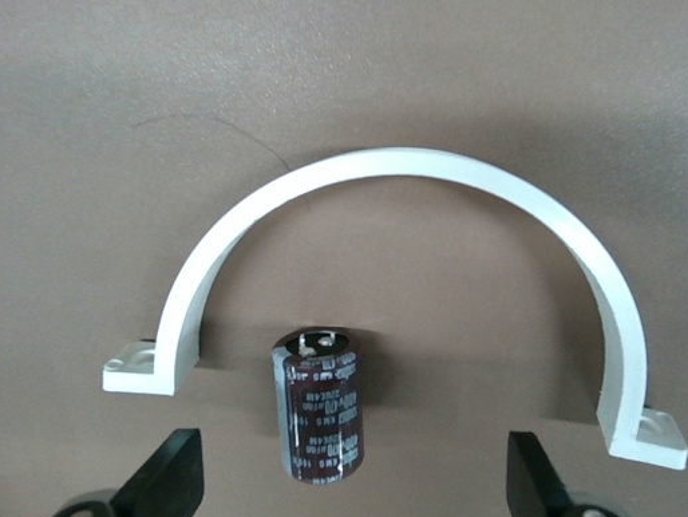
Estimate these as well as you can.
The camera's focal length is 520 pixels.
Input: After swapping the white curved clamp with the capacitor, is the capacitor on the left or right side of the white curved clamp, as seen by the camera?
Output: right
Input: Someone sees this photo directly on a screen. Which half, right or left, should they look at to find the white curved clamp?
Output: right
